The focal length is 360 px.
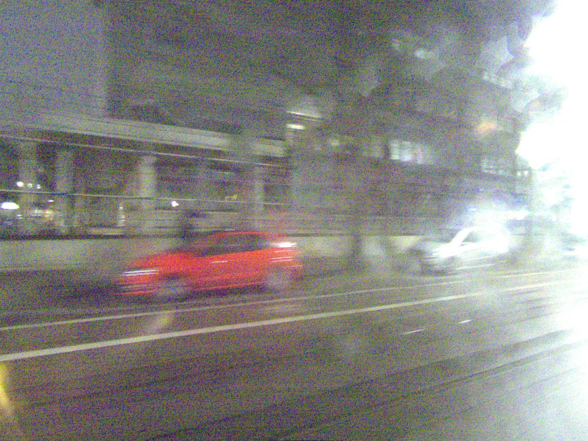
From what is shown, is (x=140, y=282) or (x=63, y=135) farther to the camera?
(x=63, y=135)

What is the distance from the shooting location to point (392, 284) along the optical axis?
9.35m

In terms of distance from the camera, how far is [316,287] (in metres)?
9.20

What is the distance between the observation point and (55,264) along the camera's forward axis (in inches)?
421

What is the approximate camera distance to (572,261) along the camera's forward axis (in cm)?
1648

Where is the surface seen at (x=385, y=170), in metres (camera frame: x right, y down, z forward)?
(7.36, -3.81, 28.65)

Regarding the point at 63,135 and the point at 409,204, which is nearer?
the point at 63,135

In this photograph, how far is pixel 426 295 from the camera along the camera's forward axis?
25.7 ft

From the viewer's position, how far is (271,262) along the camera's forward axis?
858 centimetres

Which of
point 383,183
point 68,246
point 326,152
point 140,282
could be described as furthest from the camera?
point 383,183

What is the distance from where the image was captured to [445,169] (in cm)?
3164

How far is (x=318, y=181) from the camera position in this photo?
23.8 metres

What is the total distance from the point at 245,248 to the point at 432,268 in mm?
7103

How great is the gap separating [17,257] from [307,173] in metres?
17.7

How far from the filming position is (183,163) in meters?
21.4

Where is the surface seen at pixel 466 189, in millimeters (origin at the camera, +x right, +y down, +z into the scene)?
(16082, -2751, 33124)

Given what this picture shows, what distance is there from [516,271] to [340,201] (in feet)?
51.1

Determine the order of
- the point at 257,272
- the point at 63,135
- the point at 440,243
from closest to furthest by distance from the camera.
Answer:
the point at 257,272 → the point at 440,243 → the point at 63,135

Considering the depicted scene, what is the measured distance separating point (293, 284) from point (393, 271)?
3.36m

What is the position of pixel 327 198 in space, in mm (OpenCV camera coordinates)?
(2427, -1521, 26229)

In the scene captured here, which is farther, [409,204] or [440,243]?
[409,204]

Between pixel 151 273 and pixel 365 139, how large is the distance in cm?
654

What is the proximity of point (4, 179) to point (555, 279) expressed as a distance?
22.0 meters
